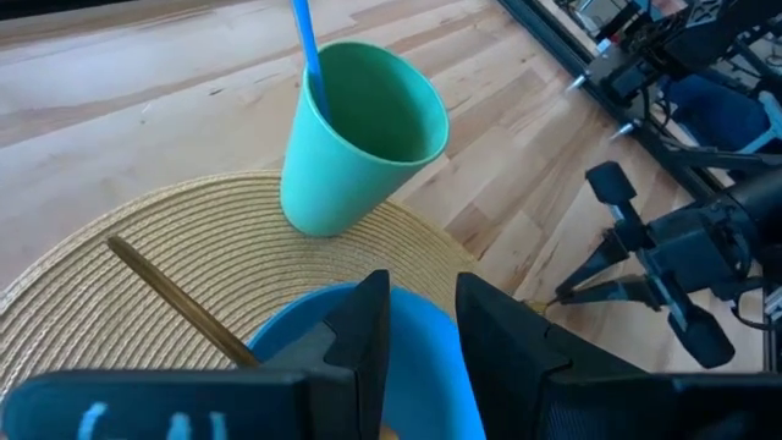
Is the green cup near <354, 157> within a radius of 0.25 m around the gripper fingertips?
yes
